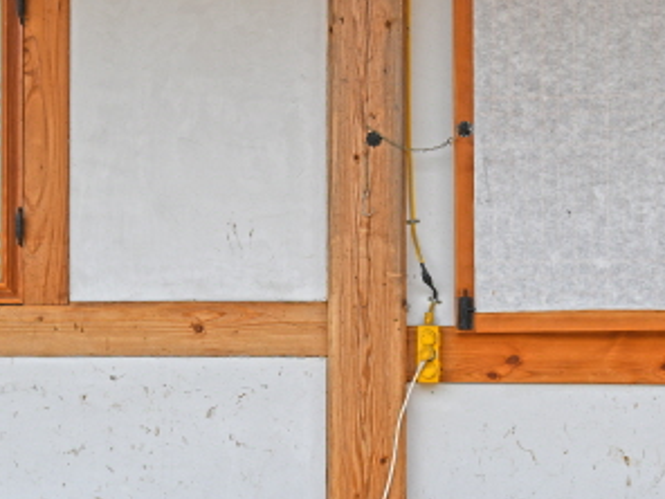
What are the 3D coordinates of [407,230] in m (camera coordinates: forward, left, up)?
(4.16, -0.28, 0.07)

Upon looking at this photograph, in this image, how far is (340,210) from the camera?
4151 mm

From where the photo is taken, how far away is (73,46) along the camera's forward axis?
4.31 meters

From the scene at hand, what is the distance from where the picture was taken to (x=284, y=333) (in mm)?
4136

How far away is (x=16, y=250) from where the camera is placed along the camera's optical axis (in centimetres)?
426

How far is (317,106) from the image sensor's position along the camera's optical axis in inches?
167

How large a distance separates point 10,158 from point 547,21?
2.06 meters

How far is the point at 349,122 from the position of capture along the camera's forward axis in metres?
4.19

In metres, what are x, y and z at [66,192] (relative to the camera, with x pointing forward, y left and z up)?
(4.25, 0.99, 0.21)

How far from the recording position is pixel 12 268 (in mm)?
4259

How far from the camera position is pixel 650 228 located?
403 centimetres

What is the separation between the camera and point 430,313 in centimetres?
410

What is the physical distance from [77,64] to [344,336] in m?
1.43

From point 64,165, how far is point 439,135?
1404 mm

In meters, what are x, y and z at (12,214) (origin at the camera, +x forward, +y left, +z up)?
(4.29, 1.20, 0.12)

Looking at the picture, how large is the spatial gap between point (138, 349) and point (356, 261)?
2.87ft

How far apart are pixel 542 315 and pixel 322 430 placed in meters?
0.91

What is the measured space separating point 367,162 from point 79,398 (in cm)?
138
